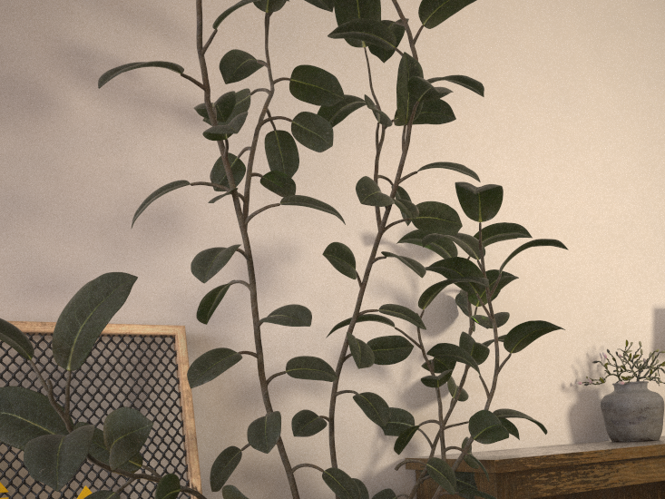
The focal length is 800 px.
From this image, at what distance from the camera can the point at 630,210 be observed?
362 centimetres

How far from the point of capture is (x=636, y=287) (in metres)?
3.54

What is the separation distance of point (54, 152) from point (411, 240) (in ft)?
3.91

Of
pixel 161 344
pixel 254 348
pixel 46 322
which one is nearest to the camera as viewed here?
pixel 46 322

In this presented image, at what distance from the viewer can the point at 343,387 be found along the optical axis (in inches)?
104

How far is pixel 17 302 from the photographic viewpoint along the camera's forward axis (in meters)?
2.18

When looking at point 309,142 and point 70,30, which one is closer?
point 309,142

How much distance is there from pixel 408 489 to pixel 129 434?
1.34m

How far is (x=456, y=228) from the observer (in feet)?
7.22

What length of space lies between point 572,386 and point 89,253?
1972mm

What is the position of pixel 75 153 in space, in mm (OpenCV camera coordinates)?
(-721, -267, 2342)

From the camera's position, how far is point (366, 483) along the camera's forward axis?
2.61m

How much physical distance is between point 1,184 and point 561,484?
188 cm

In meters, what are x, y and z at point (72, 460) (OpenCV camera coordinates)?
(-0.46, 0.37, 1.42)

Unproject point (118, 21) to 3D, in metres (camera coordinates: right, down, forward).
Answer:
(-0.63, -0.67, 2.49)

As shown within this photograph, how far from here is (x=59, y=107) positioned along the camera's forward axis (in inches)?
92.3

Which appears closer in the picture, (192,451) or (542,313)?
(192,451)

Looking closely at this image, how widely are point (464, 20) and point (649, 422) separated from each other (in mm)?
1749

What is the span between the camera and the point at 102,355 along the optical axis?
2184 mm

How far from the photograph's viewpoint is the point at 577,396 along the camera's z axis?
10.5ft

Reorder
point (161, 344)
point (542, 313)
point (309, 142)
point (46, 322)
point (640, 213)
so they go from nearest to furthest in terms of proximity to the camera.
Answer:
1. point (309, 142)
2. point (46, 322)
3. point (161, 344)
4. point (542, 313)
5. point (640, 213)

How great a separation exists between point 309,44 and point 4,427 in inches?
67.5

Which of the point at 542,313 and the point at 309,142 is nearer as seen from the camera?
the point at 309,142
